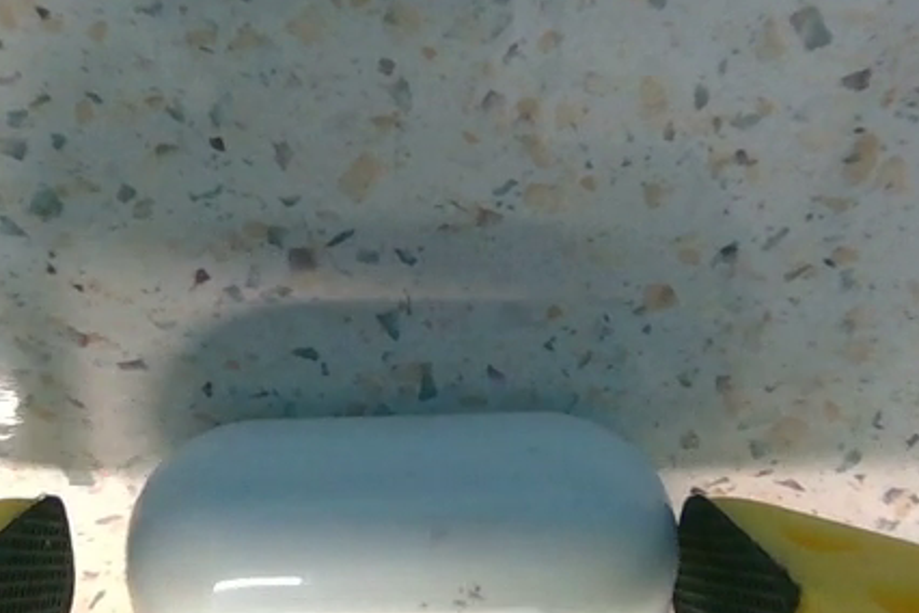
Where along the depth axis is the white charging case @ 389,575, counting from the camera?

3.3 in

